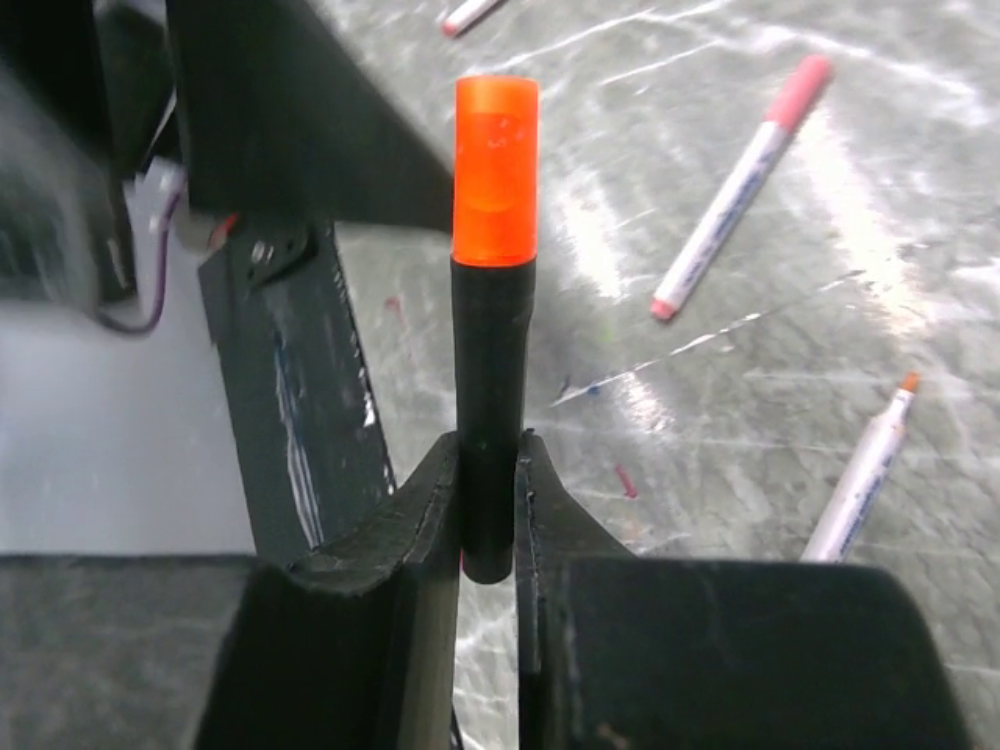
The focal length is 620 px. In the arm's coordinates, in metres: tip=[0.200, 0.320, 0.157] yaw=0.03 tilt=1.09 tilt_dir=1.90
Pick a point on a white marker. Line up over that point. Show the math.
White marker: pixel (800, 92)
Going straight down, the gripper lands at: (663, 451)
Gap right in the picture ≈ 0.066 m
Gap up in the picture ≈ 0.147 m
Picture right, in the arm's axes = (cos(yaw), sin(yaw)) = (cos(0.03), sin(0.03)) = (1.000, 0.030)
Picture up, in the arm's axes = (-sin(yaw), cos(yaw)) = (-0.030, 1.000)
Move = gap right · picture right + gap up · picture up = 0.066 · (1.000, 0.030) + 0.147 · (-0.030, 1.000) = (0.062, 0.149) m
Target = tip + move = (0.200, 0.320) + (0.062, 0.149) = (0.262, 0.469) m
Length of the move = √(0.062² + 0.149²) = 0.161 m
Lined up to begin with (within 0.02 m)? 0.161 ≥ 0.02, so no
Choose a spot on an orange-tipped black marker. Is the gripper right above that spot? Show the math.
Orange-tipped black marker: pixel (494, 105)
Going straight down, the gripper lands at: (663, 451)
Gap right in the picture ≈ 0.029 m, ignoring height (the point only appears left of the landing spot because of the viewpoint)
Gap up in the picture ≈ 0.056 m
Picture right, in the arm's axes = (cos(yaw), sin(yaw)) = (cos(0.03), sin(0.03)) = (1.000, 0.030)
Picture up, in the arm's axes = (-sin(yaw), cos(yaw)) = (-0.030, 1.000)
Move = gap right · picture right + gap up · picture up = 0.029 · (1.000, 0.030) + 0.056 · (-0.030, 1.000) = (0.027, 0.057) m
Target = tip + move = (0.200, 0.320) + (0.027, 0.057) = (0.227, 0.377) m
Length of the move = √(0.027² + 0.057²) = 0.063 m
Lined up (within 0.02 m)? 0.063 ≥ 0.02, so no
